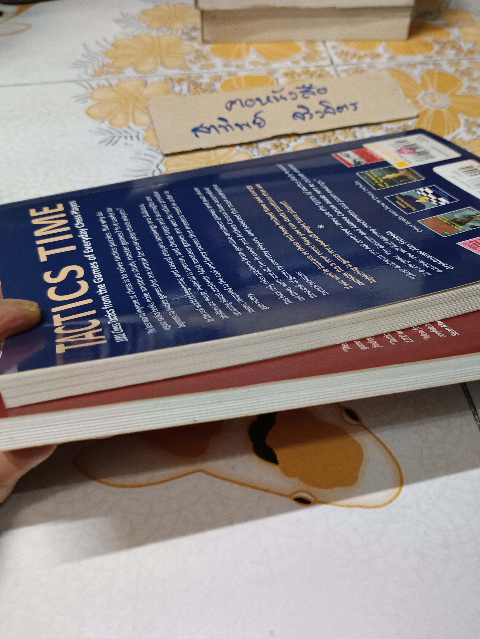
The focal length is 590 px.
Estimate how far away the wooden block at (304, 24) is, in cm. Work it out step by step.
Opposite edges: (201, 21), (411, 21)
Real size ≈ 18.8 cm
Size in pixels = 411 − 201 = 210 px
Depth = focal length × real size / size in pixels = 590 × 18.8 / 210 = 52.8 cm
